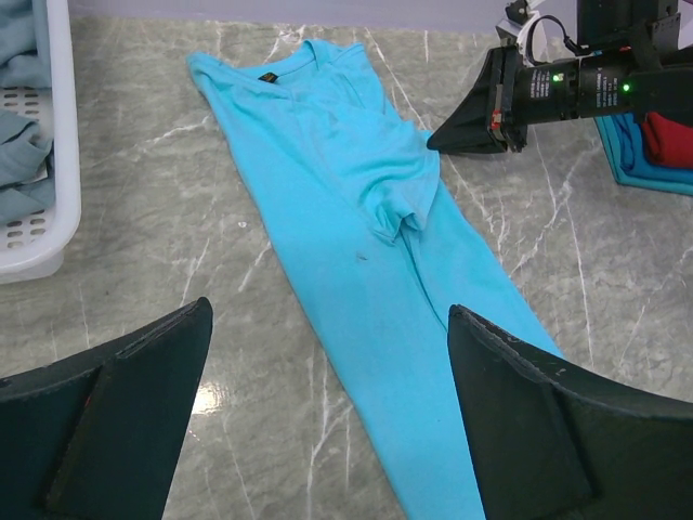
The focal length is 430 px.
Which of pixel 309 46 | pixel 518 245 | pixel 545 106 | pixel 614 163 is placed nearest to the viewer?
pixel 545 106

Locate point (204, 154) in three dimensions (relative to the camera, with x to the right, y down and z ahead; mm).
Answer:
(-140, -107, 419)

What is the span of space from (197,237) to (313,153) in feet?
0.482

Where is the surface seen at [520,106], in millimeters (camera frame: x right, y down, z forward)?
(177, -157, 424)

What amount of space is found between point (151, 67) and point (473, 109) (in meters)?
0.348

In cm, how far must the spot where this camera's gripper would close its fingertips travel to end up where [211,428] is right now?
22.8

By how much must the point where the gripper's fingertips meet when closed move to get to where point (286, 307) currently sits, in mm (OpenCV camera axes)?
(-46, 22, 229)

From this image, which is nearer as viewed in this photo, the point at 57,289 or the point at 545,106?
the point at 57,289

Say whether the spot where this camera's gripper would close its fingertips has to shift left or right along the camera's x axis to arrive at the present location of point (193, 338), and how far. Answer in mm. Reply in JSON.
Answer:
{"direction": "left", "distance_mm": 41}

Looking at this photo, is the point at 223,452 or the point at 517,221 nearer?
the point at 223,452

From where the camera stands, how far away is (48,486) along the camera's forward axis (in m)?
0.070

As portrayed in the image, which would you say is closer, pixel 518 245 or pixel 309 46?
pixel 518 245

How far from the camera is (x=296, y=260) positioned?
1.284 ft

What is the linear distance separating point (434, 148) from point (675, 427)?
467mm

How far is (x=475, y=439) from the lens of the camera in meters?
0.118

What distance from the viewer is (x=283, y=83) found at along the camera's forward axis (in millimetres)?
473

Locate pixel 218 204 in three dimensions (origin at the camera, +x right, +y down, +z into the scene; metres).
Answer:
(-0.120, -0.055, 0.401)

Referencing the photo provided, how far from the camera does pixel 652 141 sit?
1.772 ft

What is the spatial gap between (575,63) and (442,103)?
17.4 cm

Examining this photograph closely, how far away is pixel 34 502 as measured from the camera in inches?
2.75

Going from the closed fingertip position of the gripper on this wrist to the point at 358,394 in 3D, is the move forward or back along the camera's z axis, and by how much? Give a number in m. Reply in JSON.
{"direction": "forward", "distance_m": 0.211}

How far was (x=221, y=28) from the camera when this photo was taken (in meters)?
0.491

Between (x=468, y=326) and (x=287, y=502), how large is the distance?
10.37 inches

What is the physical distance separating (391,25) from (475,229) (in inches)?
12.36

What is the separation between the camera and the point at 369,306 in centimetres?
39.2

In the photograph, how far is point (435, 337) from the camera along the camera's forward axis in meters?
0.399

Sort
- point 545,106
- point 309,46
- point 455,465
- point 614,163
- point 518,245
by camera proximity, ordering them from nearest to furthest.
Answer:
1. point 455,465
2. point 545,106
3. point 518,245
4. point 309,46
5. point 614,163
